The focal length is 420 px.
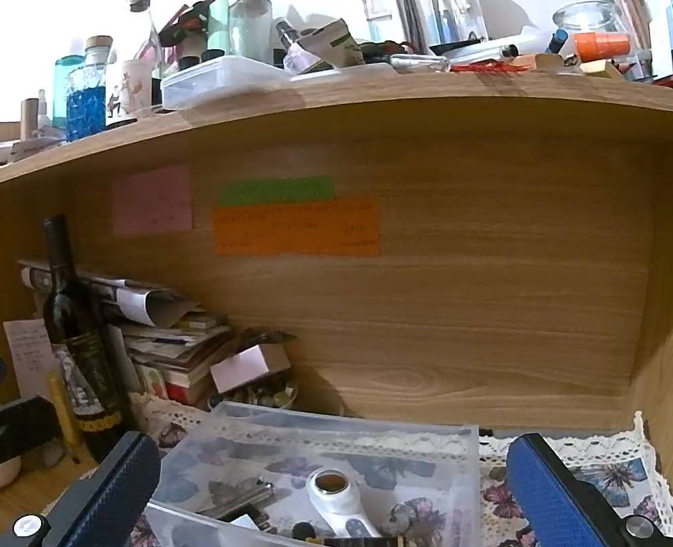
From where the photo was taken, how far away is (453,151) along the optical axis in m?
0.414

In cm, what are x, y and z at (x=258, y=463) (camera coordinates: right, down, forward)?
(-8.4, 20.1, 40.7)

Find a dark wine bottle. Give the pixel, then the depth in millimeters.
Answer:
(79, 347), 373 millimeters

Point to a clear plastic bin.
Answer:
(466, 468)

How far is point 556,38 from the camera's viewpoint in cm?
18.3

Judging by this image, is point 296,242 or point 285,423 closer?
point 285,423

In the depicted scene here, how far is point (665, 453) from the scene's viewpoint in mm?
276

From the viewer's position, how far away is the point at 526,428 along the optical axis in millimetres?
452

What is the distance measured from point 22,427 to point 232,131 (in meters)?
0.247

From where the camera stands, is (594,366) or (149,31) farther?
(594,366)

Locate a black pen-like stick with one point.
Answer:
(363,543)

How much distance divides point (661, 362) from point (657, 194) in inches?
6.94

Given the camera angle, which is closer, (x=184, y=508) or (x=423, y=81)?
(x=423, y=81)

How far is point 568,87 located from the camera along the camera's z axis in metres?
0.186

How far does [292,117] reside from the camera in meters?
0.258

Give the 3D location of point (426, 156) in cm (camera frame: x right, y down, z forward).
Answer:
(9.5, -12.5, 42.2)

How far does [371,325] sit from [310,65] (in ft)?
1.021

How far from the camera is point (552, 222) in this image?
0.399 metres

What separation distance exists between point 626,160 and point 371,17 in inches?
11.91

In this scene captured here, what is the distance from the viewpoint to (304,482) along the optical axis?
1.235 ft

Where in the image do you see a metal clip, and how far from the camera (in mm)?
(242,500), 345 mm
